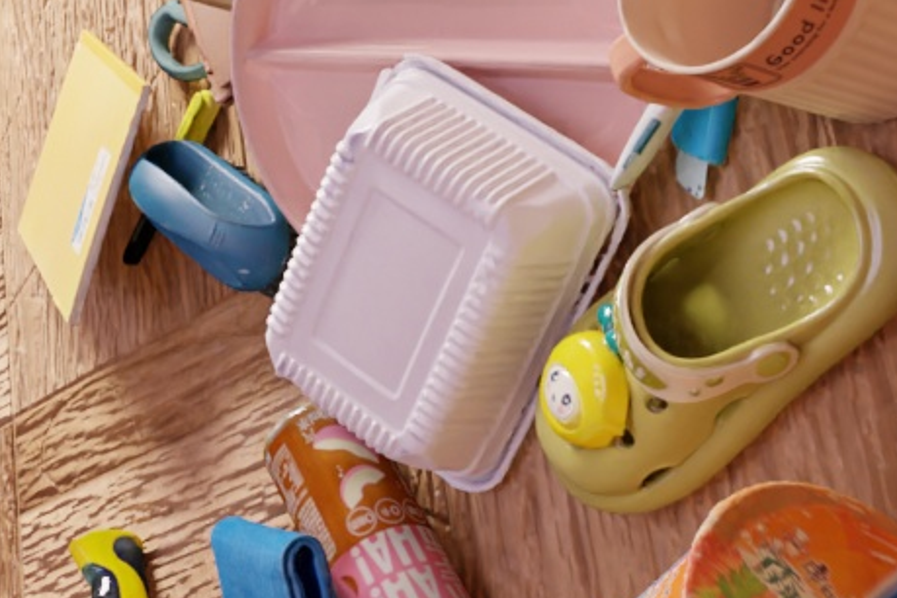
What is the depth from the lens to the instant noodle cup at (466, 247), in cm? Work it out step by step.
Opposite edges: (518, 109), (358, 437)
Actual size parallel to the image plane ≈ 16.3 cm
Size in pixels = √((518 − 358)² + (437 − 109)²) = 365 px
Focal length ≈ 1790 px
Distance from the camera = focal length × actual size ÷ size in pixels = 1790 × 16.3 ÷ 365 = 79.9 cm
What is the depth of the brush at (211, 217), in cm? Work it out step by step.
Opposite edges: (132, 166), (287, 261)
Actual size parallel to the image plane ≈ 10.0 cm
Size in pixels = √((287 − 132)² + (261 − 166)²) = 182 px
Distance from the camera = focal length × actual size ÷ size in pixels = 1790 × 10.0 ÷ 182 = 98.4 cm
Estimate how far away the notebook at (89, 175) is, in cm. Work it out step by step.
Opposite edges: (125, 62), (51, 299)
Actual size parallel to the image plane ≈ 15.2 cm
Size in pixels = √((125 − 51)² + (299 − 62)²) = 248 px
Distance from the camera = focal length × actual size ÷ size in pixels = 1790 × 15.2 ÷ 248 = 109.7 cm
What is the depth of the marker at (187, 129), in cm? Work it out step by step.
Opposite edges: (209, 88), (132, 266)
Actual size parallel to the image plane ≈ 11.6 cm
Size in pixels = √((209 − 132)² + (266 − 88)²) = 194 px
Distance from the camera = focal length × actual size ÷ size in pixels = 1790 × 11.6 ÷ 194 = 107.0 cm
